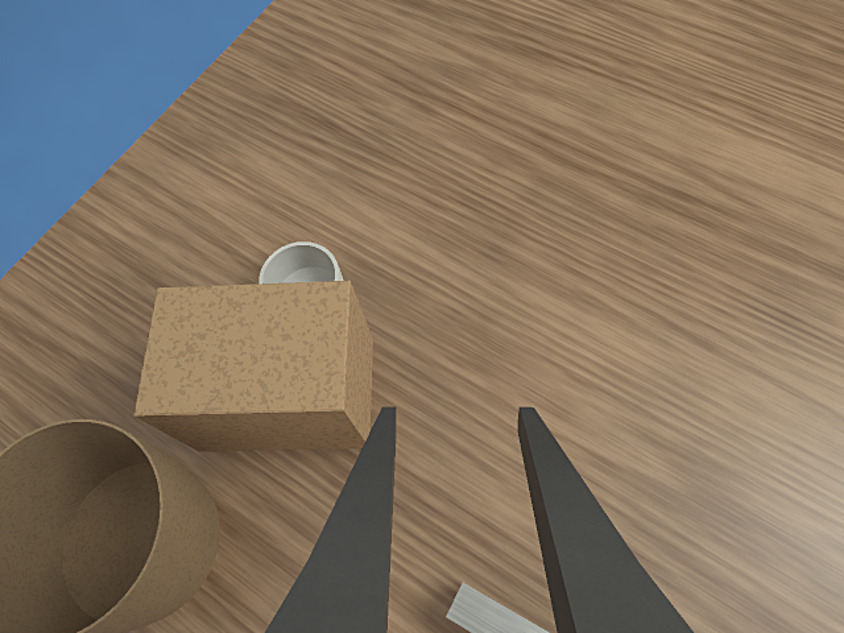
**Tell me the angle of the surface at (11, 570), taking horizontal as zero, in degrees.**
Around 88 degrees

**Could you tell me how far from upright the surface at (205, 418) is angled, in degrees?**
Around 2 degrees

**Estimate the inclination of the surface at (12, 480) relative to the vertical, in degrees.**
Around 1 degree

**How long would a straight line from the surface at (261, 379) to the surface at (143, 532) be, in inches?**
Around 4.7 inches

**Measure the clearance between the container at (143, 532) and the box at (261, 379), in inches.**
Around 0.3 inches

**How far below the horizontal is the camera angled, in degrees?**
Around 66 degrees

